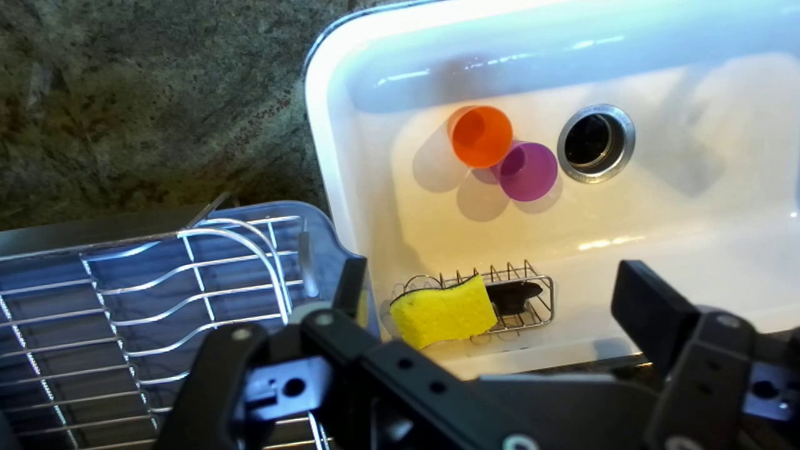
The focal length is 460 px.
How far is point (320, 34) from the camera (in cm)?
38.8
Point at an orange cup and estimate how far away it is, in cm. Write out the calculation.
Pixel: (481, 137)
Edges: (459, 159), (504, 113)
Apparent size = √((504 − 459)² + (159 − 113)²) = 64 px
Real size ≈ 7.7 cm
Depth = focal length × real size ÷ apparent size = 460 × 7.7 ÷ 64 = 55.3 cm
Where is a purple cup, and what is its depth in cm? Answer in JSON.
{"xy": [529, 172], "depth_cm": 61.2}
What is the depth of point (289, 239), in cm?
39.5
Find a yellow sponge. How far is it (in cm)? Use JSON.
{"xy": [445, 312], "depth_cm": 54.7}
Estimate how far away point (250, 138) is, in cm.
41.1
